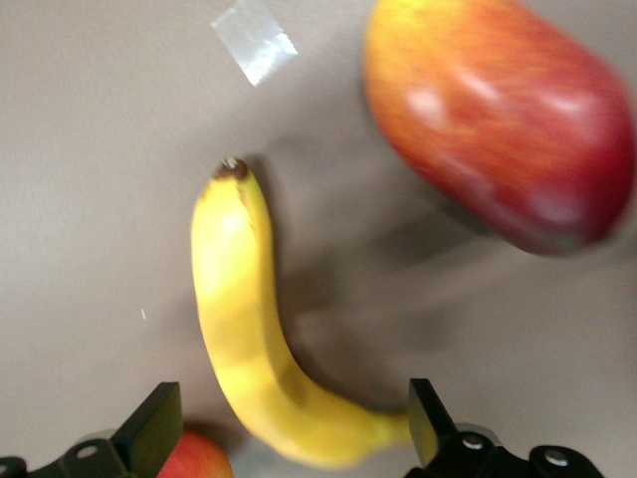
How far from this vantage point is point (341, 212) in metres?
0.187

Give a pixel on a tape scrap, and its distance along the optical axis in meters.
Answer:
(254,37), 0.158 meters

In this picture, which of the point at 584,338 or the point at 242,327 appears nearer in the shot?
the point at 242,327

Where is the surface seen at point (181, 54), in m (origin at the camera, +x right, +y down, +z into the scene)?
(-0.060, -0.081, 0.163)

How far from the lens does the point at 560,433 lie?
22.9 centimetres

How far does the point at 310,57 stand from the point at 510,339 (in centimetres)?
17.4

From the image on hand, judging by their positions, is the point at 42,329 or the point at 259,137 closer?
the point at 259,137

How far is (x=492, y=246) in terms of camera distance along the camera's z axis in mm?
188

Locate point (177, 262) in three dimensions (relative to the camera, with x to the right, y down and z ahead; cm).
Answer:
(-7.7, 1.0, 20.6)

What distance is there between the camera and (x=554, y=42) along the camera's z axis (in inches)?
4.49

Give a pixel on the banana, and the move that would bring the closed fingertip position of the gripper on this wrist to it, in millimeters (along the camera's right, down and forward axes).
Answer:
[248,329], offset (-24, -23, 14)

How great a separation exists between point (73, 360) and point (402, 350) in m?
0.205

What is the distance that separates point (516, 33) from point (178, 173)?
148 mm

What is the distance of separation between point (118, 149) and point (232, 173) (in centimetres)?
6.5

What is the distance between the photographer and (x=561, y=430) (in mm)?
228

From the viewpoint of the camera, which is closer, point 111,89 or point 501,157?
point 501,157

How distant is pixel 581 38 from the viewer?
149mm

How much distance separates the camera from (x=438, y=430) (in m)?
0.114

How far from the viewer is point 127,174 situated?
7.40 inches
